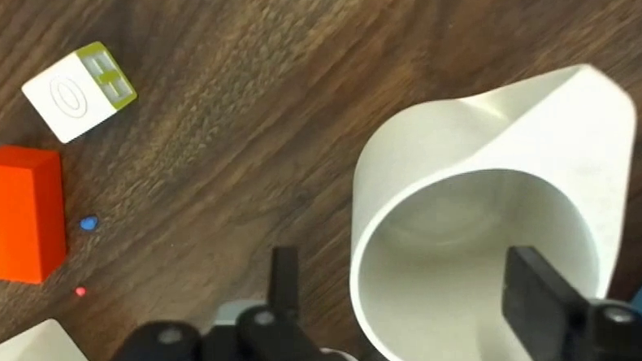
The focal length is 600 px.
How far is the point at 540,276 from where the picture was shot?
14.7cm

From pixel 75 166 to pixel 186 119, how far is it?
0.066 meters

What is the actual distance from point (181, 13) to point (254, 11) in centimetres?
3.4

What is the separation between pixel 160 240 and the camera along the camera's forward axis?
0.317 meters

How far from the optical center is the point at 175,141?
0.296 meters

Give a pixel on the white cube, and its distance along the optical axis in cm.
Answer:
(67, 96), 25.9 cm

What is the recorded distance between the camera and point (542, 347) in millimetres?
143

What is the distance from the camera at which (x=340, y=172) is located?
29.8cm

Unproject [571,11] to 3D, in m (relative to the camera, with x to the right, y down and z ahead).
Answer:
(0.108, -0.073, 0.265)

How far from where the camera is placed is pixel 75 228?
1.039ft

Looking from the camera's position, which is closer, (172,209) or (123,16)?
(123,16)

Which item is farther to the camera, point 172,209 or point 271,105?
point 172,209

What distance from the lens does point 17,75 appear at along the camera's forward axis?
289 millimetres

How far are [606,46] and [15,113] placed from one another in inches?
11.07

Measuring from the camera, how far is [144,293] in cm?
32.8

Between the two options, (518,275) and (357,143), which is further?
(357,143)

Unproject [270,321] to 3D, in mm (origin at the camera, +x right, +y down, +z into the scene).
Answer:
(-11, 29, 121)

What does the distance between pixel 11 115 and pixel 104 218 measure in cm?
6.9
